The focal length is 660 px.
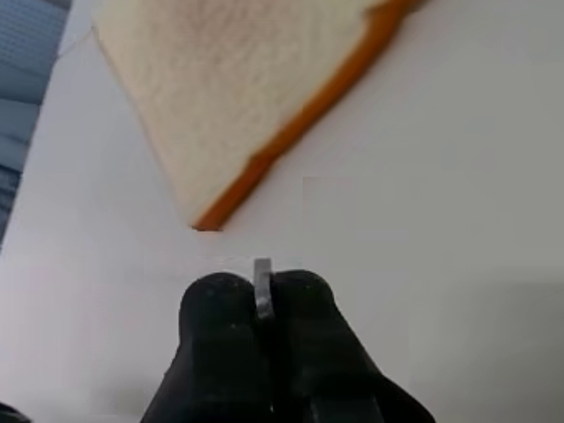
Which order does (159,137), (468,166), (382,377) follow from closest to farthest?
(382,377) < (468,166) < (159,137)

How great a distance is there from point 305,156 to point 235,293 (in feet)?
0.433

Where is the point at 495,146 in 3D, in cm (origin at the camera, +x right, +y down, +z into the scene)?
(4.7, -1.4, 15.3)

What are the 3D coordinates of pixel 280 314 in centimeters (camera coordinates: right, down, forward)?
(0.0, 1.4, 8.7)

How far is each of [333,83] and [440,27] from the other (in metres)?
0.036

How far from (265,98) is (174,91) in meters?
0.046

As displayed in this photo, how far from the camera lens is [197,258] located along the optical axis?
0.260 meters

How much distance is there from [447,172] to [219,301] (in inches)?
3.61

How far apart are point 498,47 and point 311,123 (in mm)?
69

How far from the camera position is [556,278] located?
13.1cm

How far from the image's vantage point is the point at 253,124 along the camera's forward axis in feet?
0.735

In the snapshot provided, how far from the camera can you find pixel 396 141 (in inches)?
7.17

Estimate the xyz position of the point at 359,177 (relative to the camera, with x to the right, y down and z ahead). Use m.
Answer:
(0.021, -0.009, 0.190)

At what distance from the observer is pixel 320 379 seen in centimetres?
6.9

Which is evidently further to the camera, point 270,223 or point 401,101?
point 270,223

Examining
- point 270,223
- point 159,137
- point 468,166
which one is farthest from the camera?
point 159,137

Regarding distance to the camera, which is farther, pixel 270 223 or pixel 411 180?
pixel 270 223

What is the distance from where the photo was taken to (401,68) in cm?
19.0

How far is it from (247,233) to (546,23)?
0.382ft

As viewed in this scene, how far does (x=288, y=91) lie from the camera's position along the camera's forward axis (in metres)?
0.213

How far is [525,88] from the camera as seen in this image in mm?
152

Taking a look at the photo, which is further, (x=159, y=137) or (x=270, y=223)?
(x=159, y=137)

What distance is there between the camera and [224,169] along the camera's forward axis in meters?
0.234
